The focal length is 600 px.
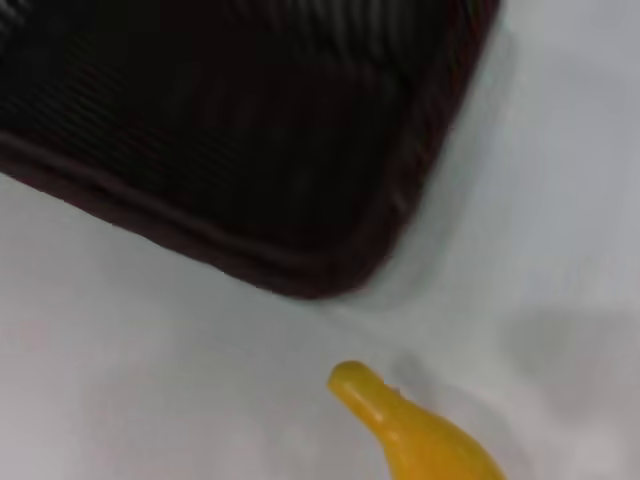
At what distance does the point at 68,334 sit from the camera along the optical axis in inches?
10.89

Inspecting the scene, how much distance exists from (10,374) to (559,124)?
282mm

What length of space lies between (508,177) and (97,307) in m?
0.203

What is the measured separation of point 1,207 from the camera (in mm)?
301

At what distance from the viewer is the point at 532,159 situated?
0.296 m

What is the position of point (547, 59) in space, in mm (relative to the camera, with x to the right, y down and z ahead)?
(114, -94, 316)

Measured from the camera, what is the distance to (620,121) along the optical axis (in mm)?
301

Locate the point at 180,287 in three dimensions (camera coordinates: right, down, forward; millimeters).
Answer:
(-68, 21, 282)

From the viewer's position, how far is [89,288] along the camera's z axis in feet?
0.934

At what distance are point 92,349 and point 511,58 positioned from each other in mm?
250

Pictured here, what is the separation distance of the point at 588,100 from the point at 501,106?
4.3cm

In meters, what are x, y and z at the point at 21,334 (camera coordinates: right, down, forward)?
(-0.138, 0.042, 0.277)

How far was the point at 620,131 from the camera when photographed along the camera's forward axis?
29.8 cm

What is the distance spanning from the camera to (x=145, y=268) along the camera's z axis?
286 millimetres

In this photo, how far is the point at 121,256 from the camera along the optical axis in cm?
28.9

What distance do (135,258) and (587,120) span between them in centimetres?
23.0

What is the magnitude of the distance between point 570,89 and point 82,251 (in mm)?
254

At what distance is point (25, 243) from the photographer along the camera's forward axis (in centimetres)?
29.4
